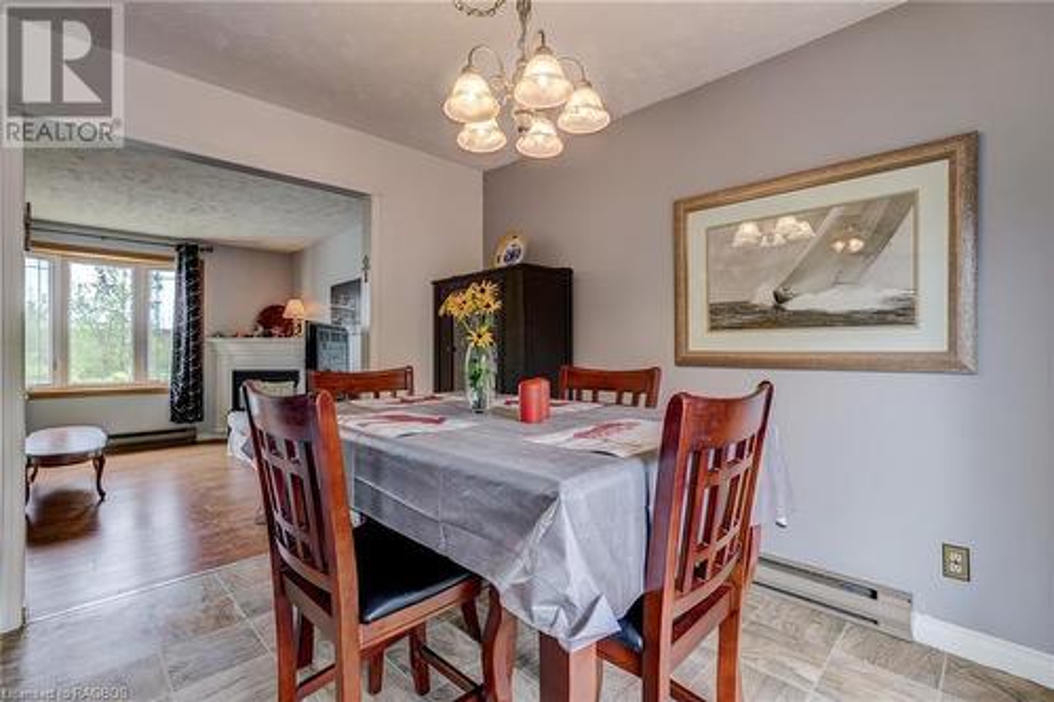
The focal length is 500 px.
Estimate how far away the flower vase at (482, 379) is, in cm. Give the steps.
Edge pixels: (481, 346), (478, 412)
Actual size ≈ 22.9 cm
Apparent size = √((481 − 478)² + (412 − 346)²) = 66 px
Distance from the camera = focal length × actual size / apparent size = 500 × 22.9 / 66 = 173.5 cm
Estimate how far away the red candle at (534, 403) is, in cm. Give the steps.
Edge pixels: (534, 377), (534, 423)
Actual size ≈ 14.2 cm
Apparent size = 423 − 377 = 46 px
Distance from the camera = focal length × actual size / apparent size = 500 × 14.2 / 46 = 154.3 cm
